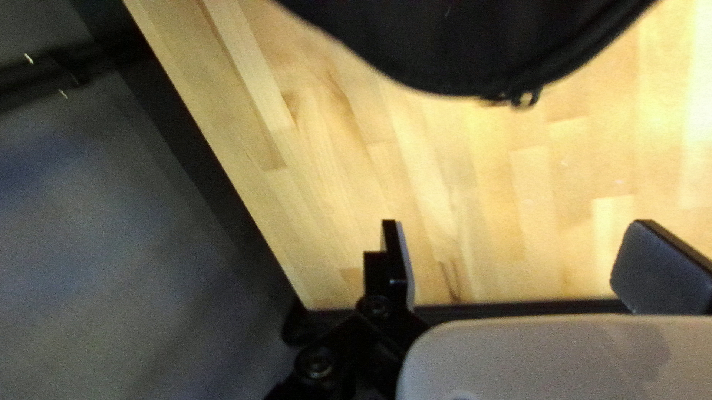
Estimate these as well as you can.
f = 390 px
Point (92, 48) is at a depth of 461 mm.
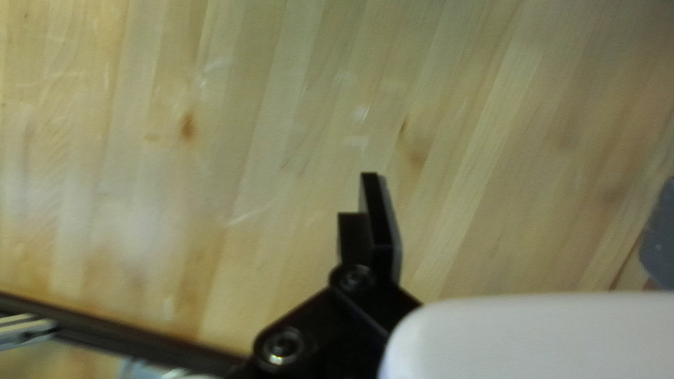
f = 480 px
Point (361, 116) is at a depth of 380 mm.
